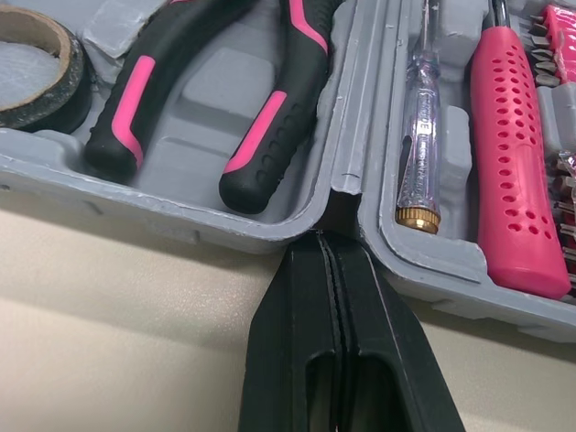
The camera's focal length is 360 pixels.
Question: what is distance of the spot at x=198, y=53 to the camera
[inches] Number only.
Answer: 4.3

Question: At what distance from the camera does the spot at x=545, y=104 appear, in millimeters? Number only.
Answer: 117

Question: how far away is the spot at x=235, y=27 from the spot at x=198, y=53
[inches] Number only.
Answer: 0.8

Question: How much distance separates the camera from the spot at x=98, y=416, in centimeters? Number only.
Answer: 7.5

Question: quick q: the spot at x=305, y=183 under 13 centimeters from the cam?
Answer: yes

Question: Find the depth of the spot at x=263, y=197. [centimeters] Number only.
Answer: 8.3

